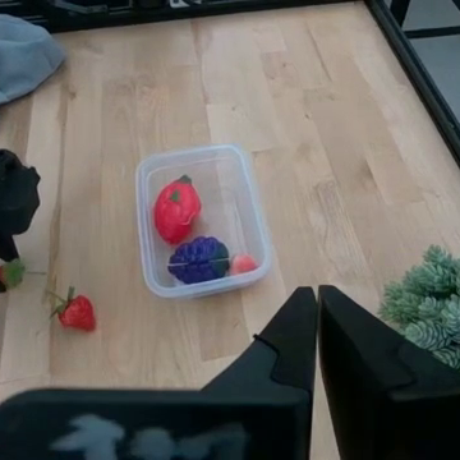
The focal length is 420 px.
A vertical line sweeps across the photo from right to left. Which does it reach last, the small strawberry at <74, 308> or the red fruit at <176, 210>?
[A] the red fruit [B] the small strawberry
B
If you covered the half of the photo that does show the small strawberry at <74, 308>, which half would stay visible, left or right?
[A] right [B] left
A
